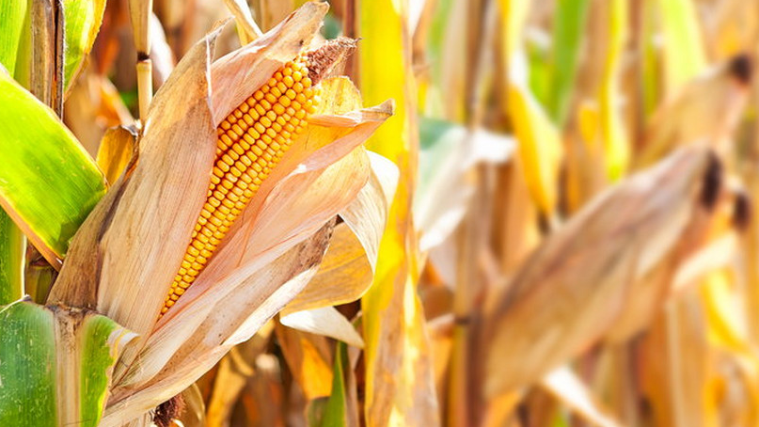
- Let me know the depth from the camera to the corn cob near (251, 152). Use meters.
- 0.648 m
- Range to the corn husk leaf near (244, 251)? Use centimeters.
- 66.2 cm
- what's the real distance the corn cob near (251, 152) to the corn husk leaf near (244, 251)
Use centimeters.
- 5.0 cm
